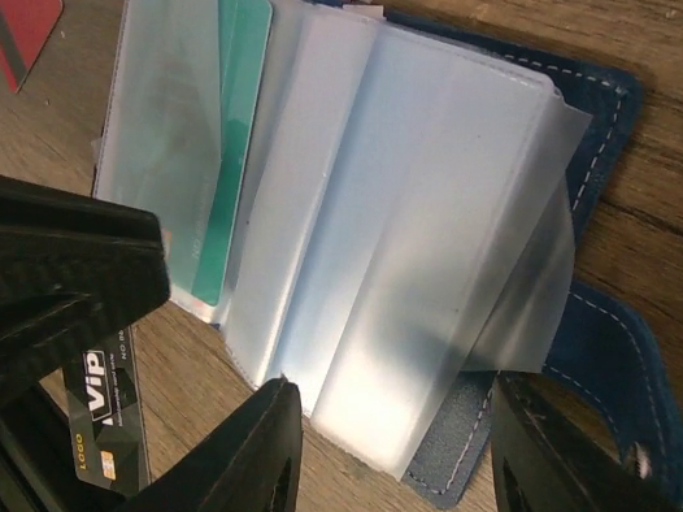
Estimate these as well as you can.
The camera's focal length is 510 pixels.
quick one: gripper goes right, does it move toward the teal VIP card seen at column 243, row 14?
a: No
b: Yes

a

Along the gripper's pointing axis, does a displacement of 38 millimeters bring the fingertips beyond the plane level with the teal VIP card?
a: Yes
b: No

b

